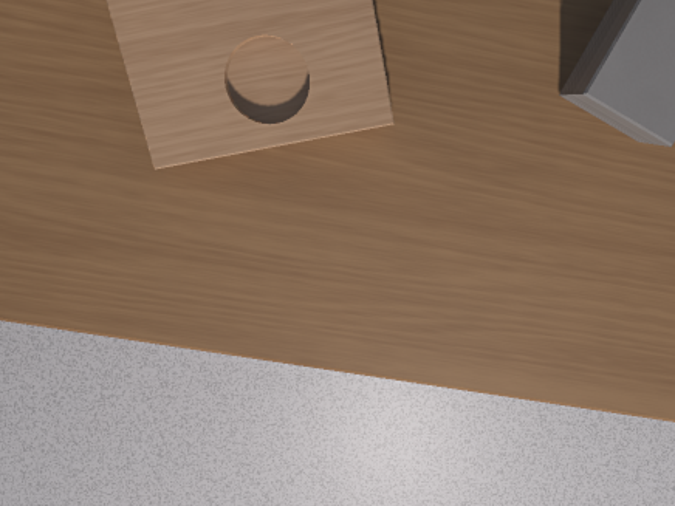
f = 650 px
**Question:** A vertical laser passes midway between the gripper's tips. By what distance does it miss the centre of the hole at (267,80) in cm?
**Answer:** 7.7 cm

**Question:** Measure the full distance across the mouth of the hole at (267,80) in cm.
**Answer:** 2.9 cm

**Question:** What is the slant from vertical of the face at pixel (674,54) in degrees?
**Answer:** 90°

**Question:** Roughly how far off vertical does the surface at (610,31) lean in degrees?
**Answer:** 1°

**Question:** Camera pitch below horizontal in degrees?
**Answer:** 77°

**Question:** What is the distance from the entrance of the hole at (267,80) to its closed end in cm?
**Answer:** 0.5 cm

